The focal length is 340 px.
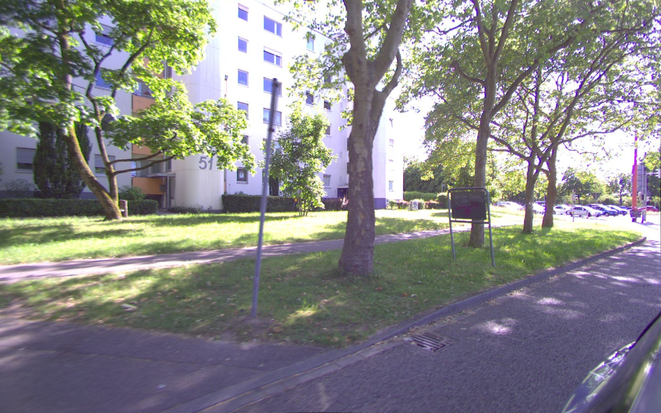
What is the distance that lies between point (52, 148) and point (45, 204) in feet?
9.85

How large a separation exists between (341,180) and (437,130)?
20.9 metres

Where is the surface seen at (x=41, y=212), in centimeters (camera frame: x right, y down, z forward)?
(-1374, 45, 1652)

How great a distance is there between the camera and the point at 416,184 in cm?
6505

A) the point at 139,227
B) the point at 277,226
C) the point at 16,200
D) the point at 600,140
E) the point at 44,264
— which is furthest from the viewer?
the point at 600,140

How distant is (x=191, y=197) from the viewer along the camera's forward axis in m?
22.6

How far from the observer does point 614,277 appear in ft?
23.9

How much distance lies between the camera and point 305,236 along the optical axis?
12.3m

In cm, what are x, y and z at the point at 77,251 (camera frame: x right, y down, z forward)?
(-564, 107, 776)

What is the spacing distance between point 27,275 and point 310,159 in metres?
17.4

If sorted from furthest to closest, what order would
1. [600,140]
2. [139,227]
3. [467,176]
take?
[467,176]
[600,140]
[139,227]

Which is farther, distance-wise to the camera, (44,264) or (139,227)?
(139,227)

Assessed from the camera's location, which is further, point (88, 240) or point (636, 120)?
point (636, 120)

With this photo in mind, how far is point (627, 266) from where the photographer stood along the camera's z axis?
28.3 ft

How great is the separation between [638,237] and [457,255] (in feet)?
39.9

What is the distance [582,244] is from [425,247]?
5.30 metres

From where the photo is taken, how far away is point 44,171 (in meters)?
17.2

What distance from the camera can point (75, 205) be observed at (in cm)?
1731

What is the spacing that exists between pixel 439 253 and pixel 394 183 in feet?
128

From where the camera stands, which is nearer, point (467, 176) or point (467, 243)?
point (467, 243)

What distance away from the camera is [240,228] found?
13093 millimetres

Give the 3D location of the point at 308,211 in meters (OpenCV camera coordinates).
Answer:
(-1.17, 0.61, 23.39)

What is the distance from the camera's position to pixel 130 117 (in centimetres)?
1084
